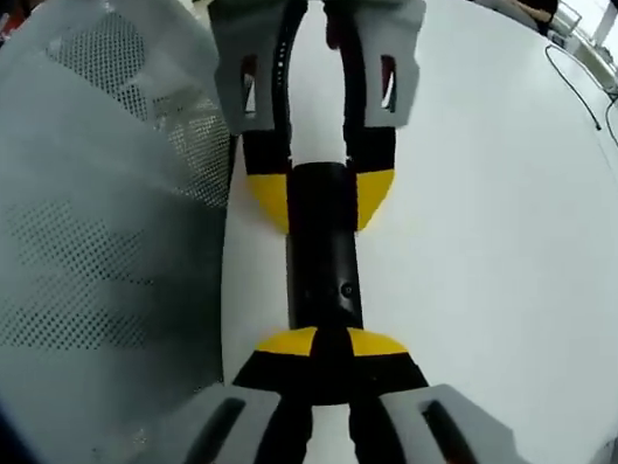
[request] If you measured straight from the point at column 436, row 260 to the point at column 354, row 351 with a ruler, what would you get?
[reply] Roughly 9.3cm
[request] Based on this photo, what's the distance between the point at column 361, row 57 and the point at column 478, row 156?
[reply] Roughly 15.3cm
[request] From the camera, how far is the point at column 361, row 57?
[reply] Roughly 8.0cm
